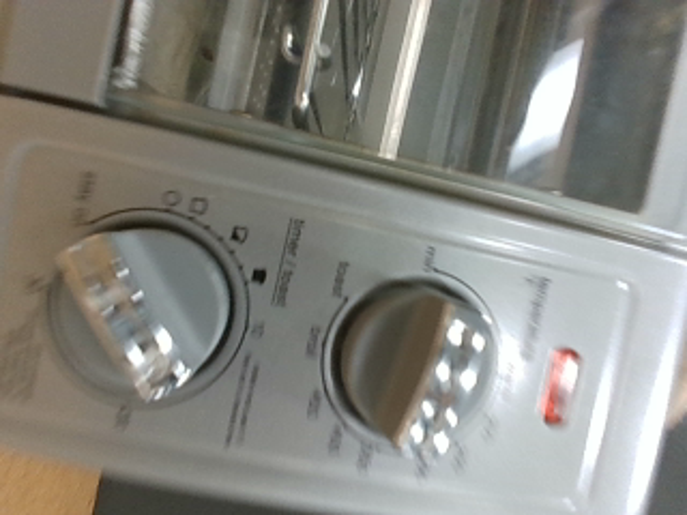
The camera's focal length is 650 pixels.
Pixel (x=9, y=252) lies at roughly 14.1 centimetres from the camera.
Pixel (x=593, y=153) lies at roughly 16.9 centimetres from the camera.
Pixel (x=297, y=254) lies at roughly 14.7 centimetres from the camera.
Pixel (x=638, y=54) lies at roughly 17.0 centimetres from the camera.
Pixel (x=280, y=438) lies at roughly 14.8 centimetres from the camera.
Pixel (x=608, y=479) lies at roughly 16.7 centimetres from the camera.
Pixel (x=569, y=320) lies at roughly 16.1 centimetres from the camera.
